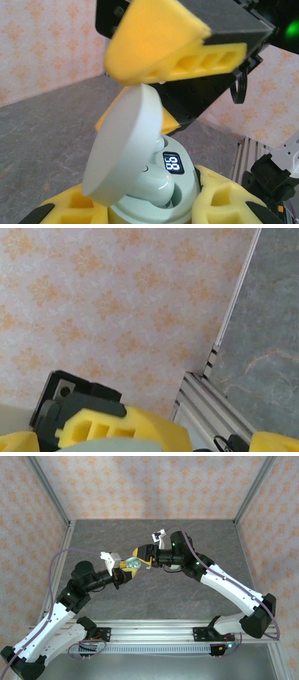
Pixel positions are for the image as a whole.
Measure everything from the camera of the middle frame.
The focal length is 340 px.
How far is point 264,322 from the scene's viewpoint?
56.1 cm

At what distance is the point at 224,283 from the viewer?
723 mm

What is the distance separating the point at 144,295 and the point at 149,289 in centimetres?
1.5

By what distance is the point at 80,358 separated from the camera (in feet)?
2.236

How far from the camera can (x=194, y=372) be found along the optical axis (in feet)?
2.539

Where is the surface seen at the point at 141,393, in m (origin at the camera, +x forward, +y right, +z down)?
(0.756, -0.018, 0.119)

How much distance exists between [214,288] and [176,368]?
19.5cm

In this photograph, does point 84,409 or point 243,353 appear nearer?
point 84,409

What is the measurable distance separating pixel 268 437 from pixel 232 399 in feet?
1.769

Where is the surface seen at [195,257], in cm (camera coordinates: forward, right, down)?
(68.1, 9.5, -17.0)

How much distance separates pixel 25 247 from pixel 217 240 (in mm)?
376

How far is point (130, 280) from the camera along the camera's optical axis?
2.152 ft

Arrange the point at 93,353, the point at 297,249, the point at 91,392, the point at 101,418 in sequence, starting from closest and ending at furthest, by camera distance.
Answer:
1. the point at 101,418
2. the point at 91,392
3. the point at 297,249
4. the point at 93,353

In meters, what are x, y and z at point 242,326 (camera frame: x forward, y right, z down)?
(0.612, 0.168, -0.026)

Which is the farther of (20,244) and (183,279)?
(183,279)

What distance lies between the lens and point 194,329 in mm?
739

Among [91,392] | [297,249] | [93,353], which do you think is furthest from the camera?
[93,353]

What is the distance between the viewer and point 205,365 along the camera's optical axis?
0.783 m

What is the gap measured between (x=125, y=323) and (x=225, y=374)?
222 millimetres

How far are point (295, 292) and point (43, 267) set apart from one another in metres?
0.428

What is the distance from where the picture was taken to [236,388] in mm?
598

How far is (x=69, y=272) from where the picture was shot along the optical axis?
2.014ft

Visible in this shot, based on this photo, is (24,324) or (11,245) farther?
(24,324)
